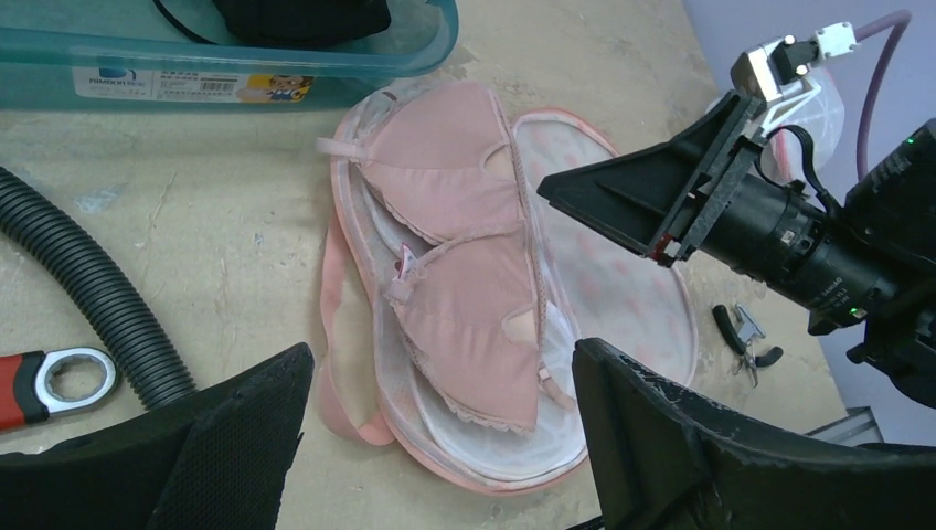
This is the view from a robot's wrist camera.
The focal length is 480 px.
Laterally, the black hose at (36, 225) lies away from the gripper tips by 21.0 cm to the left.
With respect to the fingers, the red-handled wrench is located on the left.
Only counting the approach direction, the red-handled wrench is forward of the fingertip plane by 1.9 cm.
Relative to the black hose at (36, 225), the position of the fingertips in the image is lower.
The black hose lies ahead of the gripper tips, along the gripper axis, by 9.2 cm.
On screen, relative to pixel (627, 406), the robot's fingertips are higher.
